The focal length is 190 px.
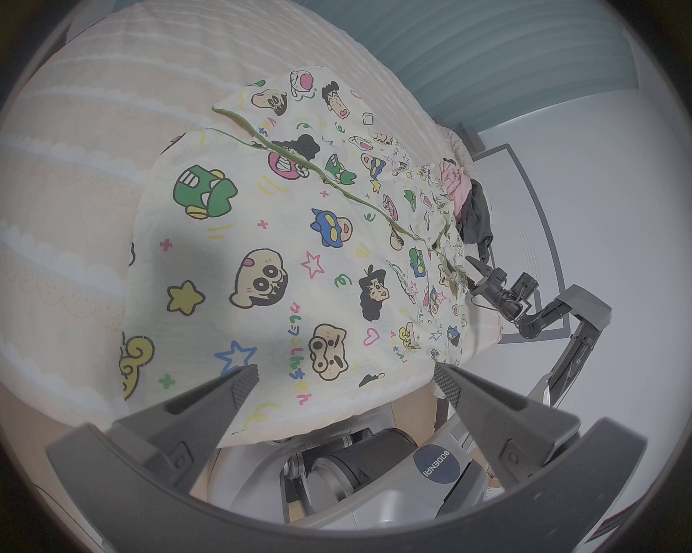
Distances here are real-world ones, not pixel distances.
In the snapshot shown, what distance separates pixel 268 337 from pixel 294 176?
144 mm

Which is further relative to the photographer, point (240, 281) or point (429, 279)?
point (429, 279)

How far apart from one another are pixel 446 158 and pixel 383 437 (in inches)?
44.28

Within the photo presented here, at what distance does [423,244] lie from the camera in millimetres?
323

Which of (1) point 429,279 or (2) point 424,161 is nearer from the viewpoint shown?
(1) point 429,279

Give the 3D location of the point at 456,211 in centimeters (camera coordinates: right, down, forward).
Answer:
(38.6, -22.6, 57.4)

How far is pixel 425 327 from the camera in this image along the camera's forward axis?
0.277 m

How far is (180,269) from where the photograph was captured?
9.6 cm

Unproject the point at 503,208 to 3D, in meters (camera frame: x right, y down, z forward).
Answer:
(1.171, -0.501, 1.082)

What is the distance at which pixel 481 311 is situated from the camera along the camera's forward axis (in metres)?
0.649

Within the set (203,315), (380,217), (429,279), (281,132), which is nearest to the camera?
(203,315)

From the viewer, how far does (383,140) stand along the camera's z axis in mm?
314

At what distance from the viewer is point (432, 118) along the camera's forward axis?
1261mm

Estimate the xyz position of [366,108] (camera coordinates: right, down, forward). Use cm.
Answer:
(3.6, -28.5, 25.1)

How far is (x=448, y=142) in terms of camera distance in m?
1.023

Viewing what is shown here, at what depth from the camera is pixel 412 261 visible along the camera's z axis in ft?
0.931

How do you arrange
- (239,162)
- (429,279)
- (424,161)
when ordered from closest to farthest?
(239,162)
(429,279)
(424,161)

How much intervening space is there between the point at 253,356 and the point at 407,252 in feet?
0.807

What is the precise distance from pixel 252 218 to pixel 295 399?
0.144m

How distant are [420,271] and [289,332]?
0.778 ft

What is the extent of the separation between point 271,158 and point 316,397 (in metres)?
0.217

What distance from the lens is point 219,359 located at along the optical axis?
0.102 meters

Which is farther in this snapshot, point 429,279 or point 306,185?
point 429,279
